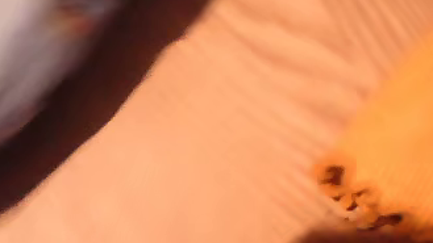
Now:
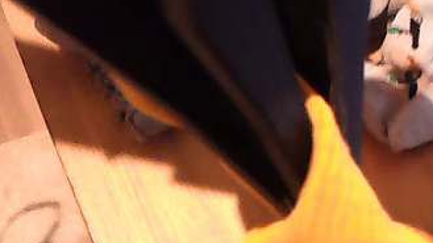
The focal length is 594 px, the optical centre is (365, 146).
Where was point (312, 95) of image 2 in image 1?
out of view
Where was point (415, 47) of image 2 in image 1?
out of view
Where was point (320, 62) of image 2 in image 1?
moved
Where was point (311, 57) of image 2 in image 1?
out of view
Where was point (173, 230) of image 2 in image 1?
out of view
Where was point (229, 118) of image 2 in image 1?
moved
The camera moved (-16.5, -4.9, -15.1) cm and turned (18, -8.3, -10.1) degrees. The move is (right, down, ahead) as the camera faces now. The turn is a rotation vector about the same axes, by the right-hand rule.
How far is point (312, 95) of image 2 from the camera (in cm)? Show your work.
Same point in image 1: out of view, so can't triangulate
Depth ~ 13.0 cm
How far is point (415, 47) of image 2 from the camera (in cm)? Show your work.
Same point in image 1: out of view, so can't triangulate
Depth ~ 34.5 cm
